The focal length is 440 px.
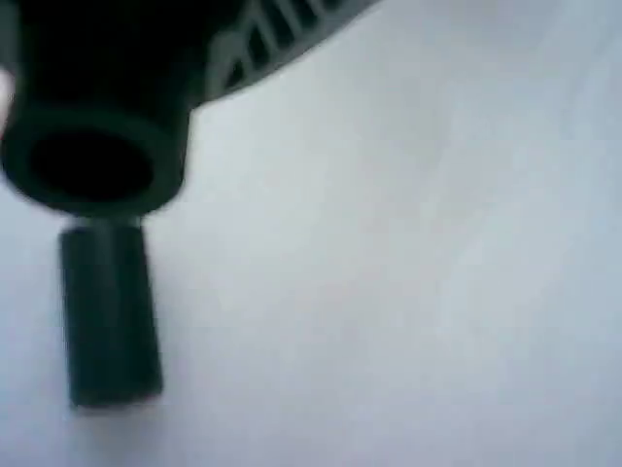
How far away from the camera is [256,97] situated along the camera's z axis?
21.4 centimetres

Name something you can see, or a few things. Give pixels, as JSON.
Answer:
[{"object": "black sleeve", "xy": [91, 161]}]
